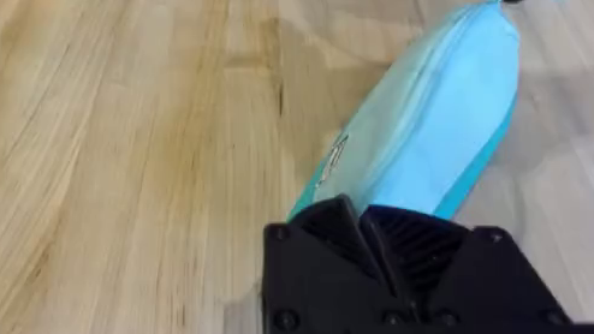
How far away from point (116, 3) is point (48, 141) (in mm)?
150

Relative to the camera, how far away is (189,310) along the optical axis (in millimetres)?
242

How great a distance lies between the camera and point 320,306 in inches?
4.39

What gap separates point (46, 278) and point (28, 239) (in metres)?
0.028

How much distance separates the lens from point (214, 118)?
31.7cm

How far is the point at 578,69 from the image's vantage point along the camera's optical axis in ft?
1.313

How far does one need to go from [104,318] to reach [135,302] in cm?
1.8

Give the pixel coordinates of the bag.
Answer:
(443, 119)

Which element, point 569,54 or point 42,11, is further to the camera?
point 569,54

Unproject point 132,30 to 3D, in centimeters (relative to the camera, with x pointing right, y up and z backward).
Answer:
(-13.6, 11.3, -35.4)

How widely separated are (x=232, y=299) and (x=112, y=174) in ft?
0.377

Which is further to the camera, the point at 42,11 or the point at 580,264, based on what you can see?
the point at 42,11

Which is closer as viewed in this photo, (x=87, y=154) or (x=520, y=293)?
(x=520, y=293)

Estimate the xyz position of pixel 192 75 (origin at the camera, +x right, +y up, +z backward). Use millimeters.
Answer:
(-81, 72, -337)

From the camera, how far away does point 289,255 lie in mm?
130

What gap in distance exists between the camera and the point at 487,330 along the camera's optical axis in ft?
0.321

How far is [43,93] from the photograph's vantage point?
30.7cm

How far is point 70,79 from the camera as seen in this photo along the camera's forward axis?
0.318 metres
